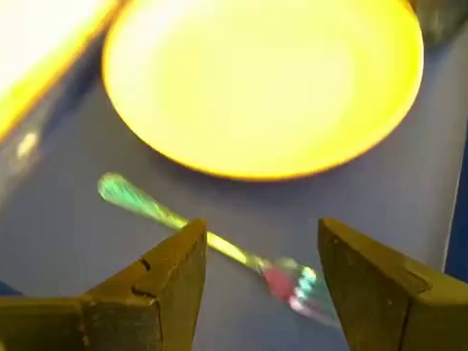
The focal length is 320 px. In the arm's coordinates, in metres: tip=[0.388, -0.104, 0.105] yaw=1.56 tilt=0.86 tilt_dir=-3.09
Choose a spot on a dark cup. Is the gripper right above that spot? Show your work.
Dark cup: pixel (445, 15)
Spot straight below the gripper: (264, 284)
Error right in the picture: about 0.159 m
Error up in the picture: about 0.207 m
Picture right, in the arm's axes = (cos(yaw), sin(yaw)) = (cos(1.56), sin(1.56)) = (0.011, 1.000)
Picture up, in the arm's axes = (-sin(yaw), cos(yaw)) = (-1.000, 0.011)
Move = error right * picture right + error up * picture up = 0.159 * (0.011, 1.000) + 0.207 * (-1.000, 0.011) = (-0.205, 0.161) m
Target = tip + move = (0.388, -0.104) + (-0.205, 0.161) = (0.183, 0.057) m
Length of the move = sqrt((-0.205)^2 + 0.161^2) = 0.261 m
Lined up (within 0.02 m)? 0.261 >= 0.02, so no
